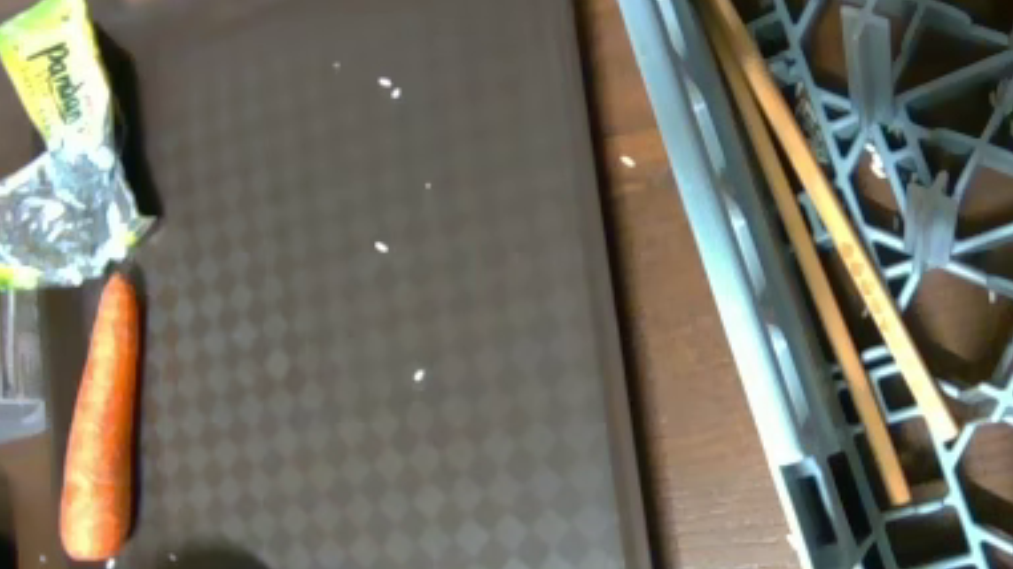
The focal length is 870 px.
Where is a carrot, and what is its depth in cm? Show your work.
Pixel: (105, 413)
Opposite edges: (94, 560), (106, 284)
Size in pixels = sqrt((106 - 94)**2 + (560 - 284)**2) = 276 px
Actual size ~ 13.2 cm
Distance from the camera = focal length * actual size / size in pixels = 870 * 13.2 / 276 = 41.6 cm
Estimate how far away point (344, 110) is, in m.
0.39
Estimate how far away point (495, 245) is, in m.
0.36
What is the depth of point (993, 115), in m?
0.28
